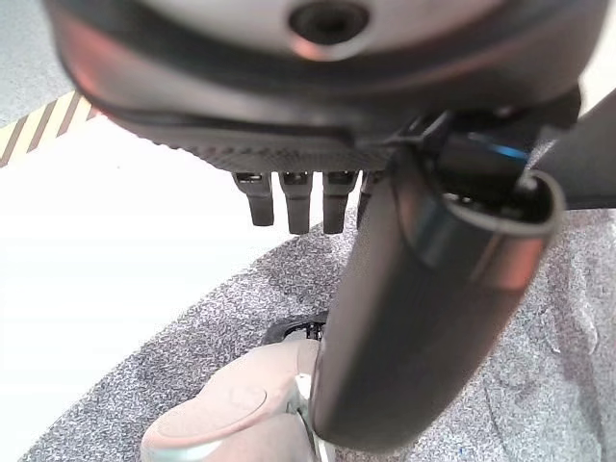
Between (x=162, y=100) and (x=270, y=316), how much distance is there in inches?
17.86

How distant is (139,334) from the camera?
460 mm

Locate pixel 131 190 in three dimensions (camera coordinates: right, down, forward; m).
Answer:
(-0.330, -0.092, 0.508)

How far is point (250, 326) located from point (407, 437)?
43.2 cm

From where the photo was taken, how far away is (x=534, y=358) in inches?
19.21

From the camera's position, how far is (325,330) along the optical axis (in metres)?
0.073

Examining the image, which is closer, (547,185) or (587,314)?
(547,185)

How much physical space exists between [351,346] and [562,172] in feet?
1.791

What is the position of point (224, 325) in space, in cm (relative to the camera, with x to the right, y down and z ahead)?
(-15.4, 13.5, 47.0)

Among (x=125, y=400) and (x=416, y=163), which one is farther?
(x=125, y=400)

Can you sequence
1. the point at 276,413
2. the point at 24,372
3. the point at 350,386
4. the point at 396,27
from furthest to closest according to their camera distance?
the point at 24,372 > the point at 276,413 > the point at 350,386 > the point at 396,27

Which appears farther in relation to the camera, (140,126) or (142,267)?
(142,267)

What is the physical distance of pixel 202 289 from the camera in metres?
0.481

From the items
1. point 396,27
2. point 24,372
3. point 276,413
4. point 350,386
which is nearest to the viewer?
point 396,27

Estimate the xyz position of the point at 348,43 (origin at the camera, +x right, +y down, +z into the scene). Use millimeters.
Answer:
(5, -31, 45)

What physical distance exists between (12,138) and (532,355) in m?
1.000

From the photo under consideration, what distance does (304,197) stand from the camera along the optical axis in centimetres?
16.8

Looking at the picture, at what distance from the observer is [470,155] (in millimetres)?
50

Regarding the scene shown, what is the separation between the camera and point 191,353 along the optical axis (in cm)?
45.9

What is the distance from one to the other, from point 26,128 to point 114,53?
2.363ft

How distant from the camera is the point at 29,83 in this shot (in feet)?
1.769

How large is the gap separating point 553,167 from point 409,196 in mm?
548

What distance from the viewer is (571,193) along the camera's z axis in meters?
0.434
